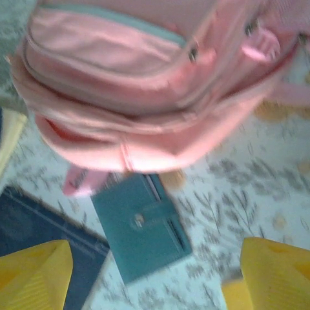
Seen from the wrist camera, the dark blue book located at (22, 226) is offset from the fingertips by 166 mm left.
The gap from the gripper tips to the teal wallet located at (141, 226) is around 182 mm.
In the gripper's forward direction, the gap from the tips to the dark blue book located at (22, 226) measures 182 mm.
